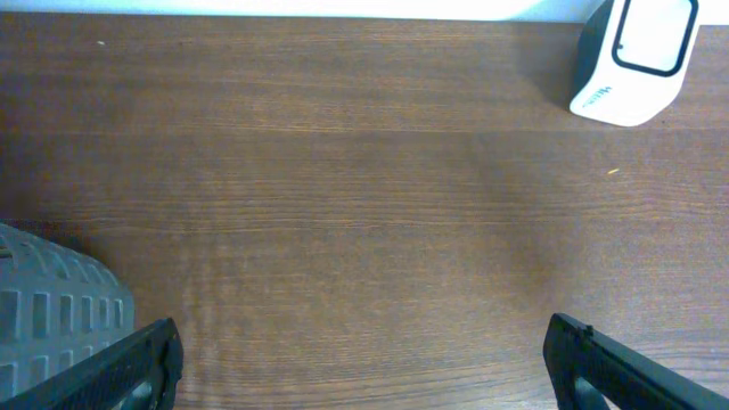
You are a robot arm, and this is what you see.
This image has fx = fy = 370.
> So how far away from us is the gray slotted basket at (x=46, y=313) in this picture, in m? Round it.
~0.21 m
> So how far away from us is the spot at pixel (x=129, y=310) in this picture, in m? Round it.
~0.33 m
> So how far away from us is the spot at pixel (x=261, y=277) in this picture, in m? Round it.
~0.36 m
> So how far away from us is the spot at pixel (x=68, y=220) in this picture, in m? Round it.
~0.36 m
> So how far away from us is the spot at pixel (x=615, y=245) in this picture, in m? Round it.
~0.39 m
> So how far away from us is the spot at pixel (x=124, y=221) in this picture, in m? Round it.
~0.36 m
